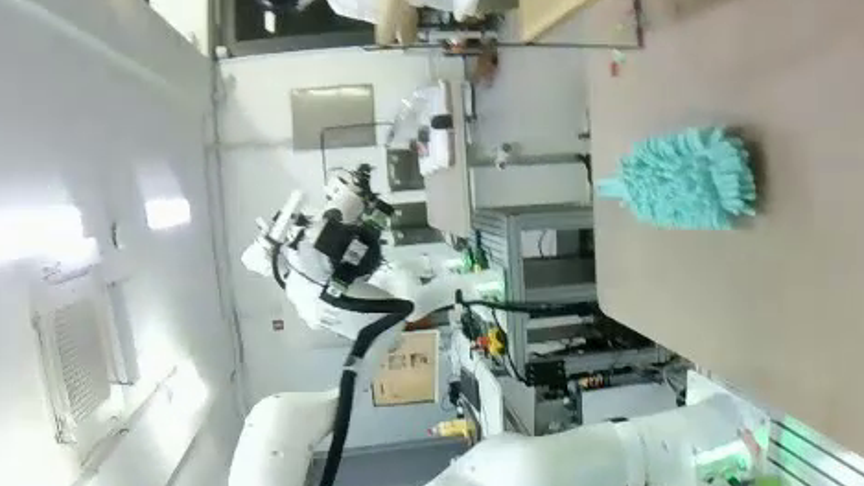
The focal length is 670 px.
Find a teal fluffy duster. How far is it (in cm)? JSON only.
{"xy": [689, 179], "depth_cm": 64.9}
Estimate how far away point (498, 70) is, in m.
4.935
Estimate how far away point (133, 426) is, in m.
3.142
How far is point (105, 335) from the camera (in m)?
3.001
